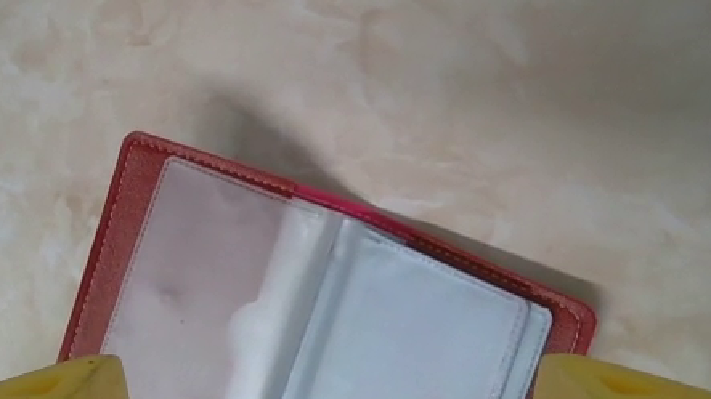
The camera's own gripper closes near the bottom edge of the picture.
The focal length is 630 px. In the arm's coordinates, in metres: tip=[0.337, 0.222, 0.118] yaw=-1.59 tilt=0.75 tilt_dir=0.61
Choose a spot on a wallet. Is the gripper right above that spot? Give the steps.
Wallet: at (315, 350)
Where the gripper would land: (493, 313)
Error right in the image ≈ -0.059 m
Error up in the image ≈ -0.015 m
Image right, in the arm's axes = (cos(yaw), sin(yaw)) = (cos(-1.59), sin(-1.59)) = (-0.019, -1.000)
Image up, in the arm's axes = (-sin(yaw), cos(yaw)) = (1.000, -0.019)
Move = error right · image right + error up · image up = -0.059 · (-0.019, -1.000) + (-0.015) · (1.000, -0.019) = (-0.014, 0.059) m
Target = tip + move = (0.337, 0.222) + (-0.014, 0.059) = (0.323, 0.281) m
Length of the move = √((-0.014)² + 0.059²) = 0.061 m
Lined up (within 0.02 m)? 0.061 ≥ 0.02, so no
